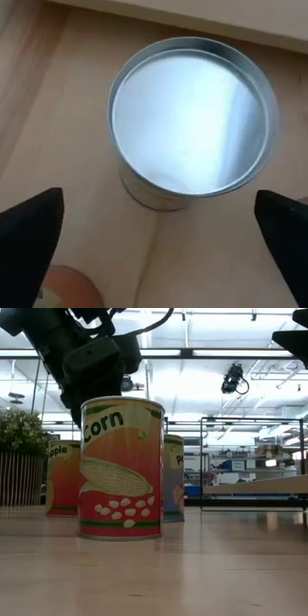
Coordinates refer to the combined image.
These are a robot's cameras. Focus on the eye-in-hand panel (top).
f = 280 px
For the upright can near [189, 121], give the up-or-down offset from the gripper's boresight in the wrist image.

0.03 metres up.

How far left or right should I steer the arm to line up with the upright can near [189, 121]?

0.01 metres right.

